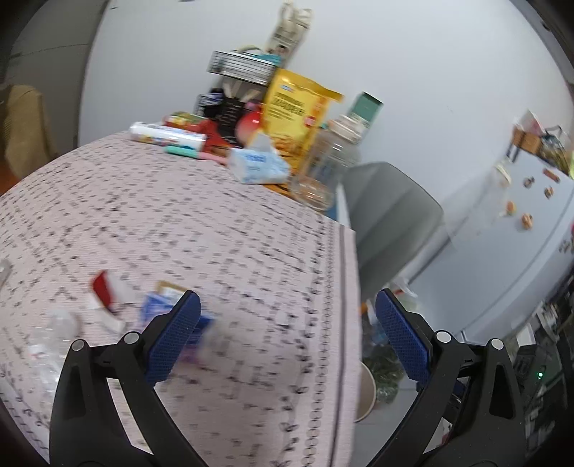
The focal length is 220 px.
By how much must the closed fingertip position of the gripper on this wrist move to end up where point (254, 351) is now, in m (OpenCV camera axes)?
(-0.035, 0.100, 0.086)

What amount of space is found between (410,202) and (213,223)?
676 mm

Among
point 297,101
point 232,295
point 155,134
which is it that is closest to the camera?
point 232,295

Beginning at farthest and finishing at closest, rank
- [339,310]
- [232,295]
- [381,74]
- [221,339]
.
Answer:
[381,74] > [339,310] > [232,295] > [221,339]

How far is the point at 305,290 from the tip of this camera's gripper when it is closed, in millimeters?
202

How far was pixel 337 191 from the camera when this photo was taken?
0.72 meters

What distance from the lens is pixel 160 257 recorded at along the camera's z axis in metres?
0.25

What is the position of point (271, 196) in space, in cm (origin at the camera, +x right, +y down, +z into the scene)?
(-3.4, -7.5, 48.9)

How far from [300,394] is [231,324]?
0.376ft

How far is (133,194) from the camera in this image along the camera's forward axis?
0.31 metres

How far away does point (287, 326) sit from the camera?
26.2 centimetres

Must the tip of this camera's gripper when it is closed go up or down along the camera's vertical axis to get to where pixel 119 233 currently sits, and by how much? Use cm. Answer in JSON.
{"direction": "up", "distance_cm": 3.0}

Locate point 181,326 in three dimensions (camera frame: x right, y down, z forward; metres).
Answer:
(-0.046, 0.042, 0.083)

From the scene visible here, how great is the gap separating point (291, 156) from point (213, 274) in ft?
1.58

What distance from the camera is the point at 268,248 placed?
36.1 cm

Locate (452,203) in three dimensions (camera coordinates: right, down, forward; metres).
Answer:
(0.825, -0.131, 0.867)

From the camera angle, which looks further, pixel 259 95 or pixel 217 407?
pixel 259 95

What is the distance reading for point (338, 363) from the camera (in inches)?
9.54

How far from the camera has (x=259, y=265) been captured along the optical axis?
322mm

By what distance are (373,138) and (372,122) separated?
0.07 metres

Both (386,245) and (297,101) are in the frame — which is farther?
(386,245)

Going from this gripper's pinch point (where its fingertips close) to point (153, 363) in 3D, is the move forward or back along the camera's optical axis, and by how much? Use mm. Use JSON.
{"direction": "back", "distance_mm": 74}

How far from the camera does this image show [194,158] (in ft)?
1.57

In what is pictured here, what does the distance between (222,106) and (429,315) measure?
53.25 inches

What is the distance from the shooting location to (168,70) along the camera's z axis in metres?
0.78

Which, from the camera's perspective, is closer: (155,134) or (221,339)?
(221,339)

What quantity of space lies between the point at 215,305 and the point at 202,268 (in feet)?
0.19
